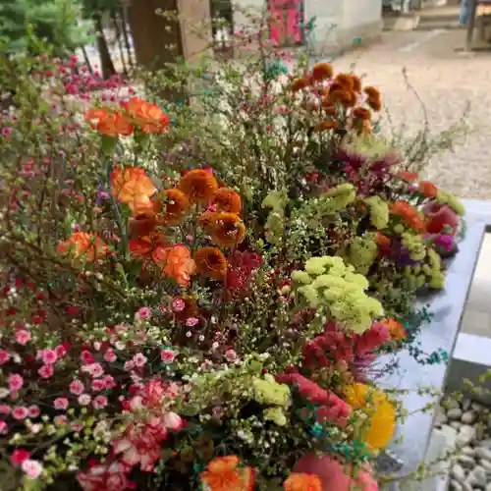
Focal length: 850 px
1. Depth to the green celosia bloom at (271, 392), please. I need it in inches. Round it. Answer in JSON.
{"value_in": 38}
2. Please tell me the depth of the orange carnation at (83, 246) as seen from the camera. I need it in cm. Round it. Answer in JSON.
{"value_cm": 105}
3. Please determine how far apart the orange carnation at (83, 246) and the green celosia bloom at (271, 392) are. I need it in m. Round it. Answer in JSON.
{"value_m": 0.30}
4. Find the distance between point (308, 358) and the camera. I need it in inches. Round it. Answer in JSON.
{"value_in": 44}
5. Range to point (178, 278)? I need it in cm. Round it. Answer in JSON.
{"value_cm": 105}
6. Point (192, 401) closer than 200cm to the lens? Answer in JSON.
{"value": true}
